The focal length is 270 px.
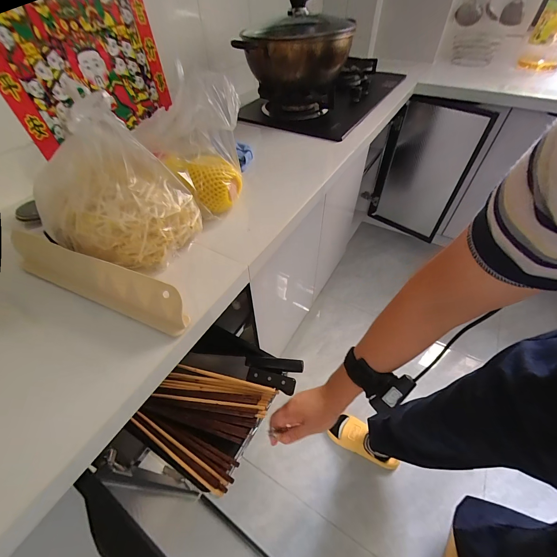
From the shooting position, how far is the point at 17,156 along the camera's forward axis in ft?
1.981

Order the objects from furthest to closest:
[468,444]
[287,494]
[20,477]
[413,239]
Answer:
[413,239]
[287,494]
[468,444]
[20,477]

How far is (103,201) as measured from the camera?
16.03 inches

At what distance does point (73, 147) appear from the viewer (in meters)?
0.364

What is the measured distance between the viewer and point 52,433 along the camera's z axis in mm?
358

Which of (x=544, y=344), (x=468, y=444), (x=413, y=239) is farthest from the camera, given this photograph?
(x=413, y=239)

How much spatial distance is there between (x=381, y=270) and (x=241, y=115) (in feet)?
3.577

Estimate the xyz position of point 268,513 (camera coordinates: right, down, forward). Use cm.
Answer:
(-3.1, 73.0, 85.0)

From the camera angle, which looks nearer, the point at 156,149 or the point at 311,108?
the point at 156,149

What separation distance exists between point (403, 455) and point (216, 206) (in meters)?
0.795

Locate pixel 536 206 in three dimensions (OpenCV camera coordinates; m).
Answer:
(0.178, -0.050, 0.188)

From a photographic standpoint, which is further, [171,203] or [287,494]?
[287,494]

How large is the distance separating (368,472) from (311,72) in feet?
4.182

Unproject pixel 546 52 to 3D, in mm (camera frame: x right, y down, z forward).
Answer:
(1131, -954, 1154)

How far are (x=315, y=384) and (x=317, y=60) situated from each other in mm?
1104

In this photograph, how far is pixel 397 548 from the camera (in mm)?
813

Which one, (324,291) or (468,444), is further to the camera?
(324,291)

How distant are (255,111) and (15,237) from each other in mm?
772

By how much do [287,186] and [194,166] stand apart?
1.577 ft

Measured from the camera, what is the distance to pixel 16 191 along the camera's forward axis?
25.13 inches

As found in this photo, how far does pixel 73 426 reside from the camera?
1.165 ft

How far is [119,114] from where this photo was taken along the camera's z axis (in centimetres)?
72.7

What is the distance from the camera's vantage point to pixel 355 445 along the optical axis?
92.1 centimetres
